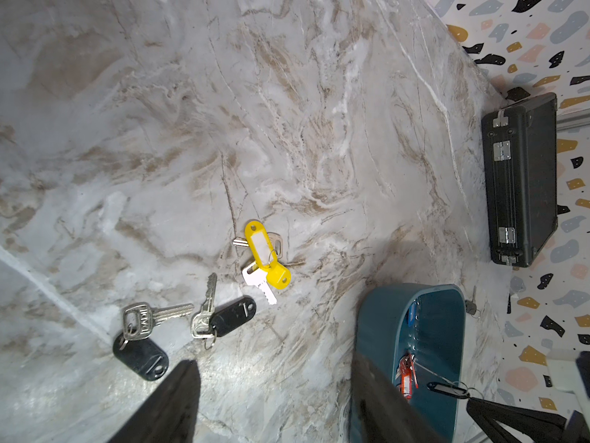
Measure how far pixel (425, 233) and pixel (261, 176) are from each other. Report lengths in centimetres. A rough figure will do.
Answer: 31 centimetres
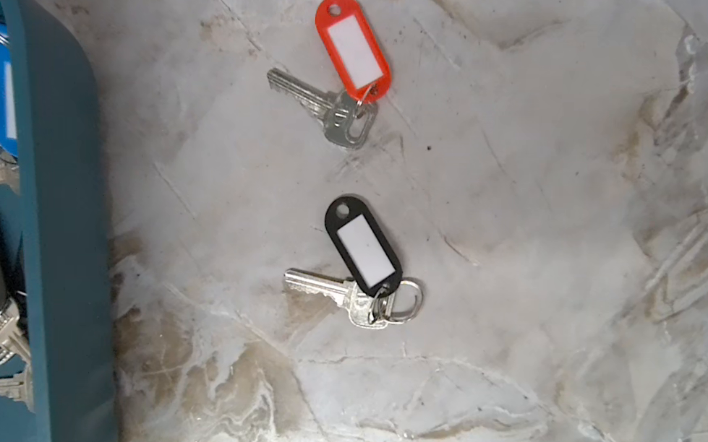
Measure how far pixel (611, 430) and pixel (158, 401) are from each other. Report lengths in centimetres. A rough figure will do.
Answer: 22 centimetres
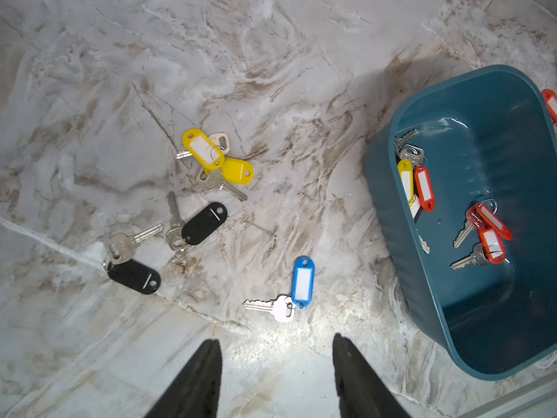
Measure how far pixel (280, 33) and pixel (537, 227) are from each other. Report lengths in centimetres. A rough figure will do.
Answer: 33 centimetres
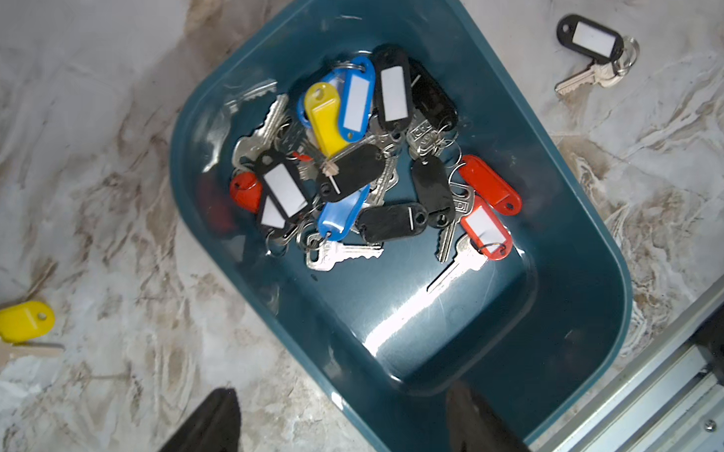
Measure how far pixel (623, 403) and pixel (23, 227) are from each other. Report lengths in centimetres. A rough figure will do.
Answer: 45 centimetres
